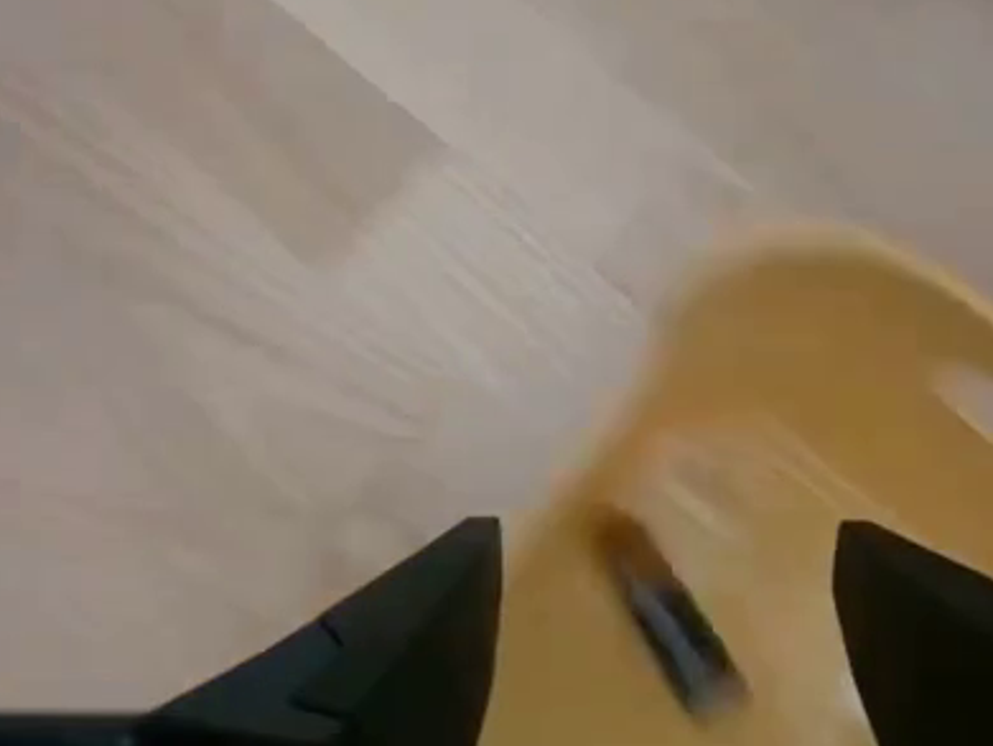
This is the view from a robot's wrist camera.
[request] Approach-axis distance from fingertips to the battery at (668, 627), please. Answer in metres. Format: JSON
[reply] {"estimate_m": 0.070}
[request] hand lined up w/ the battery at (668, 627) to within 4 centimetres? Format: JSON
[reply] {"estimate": false}
